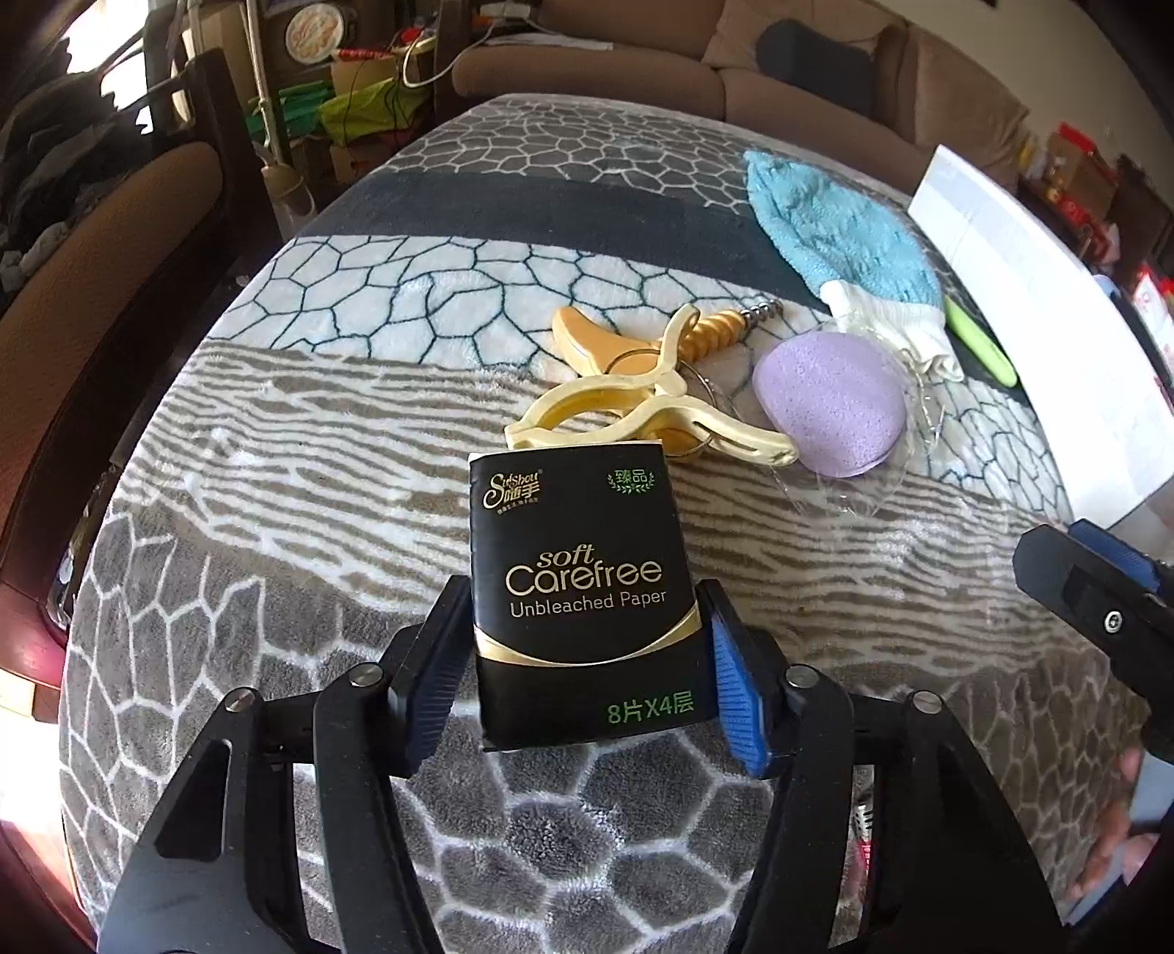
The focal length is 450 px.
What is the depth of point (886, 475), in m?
0.156
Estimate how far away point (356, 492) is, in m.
0.132
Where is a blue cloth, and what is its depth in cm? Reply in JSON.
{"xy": [829, 230], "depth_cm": 24.3}
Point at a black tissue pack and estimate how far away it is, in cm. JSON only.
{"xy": [593, 641], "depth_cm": 9.2}
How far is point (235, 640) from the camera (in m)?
0.101
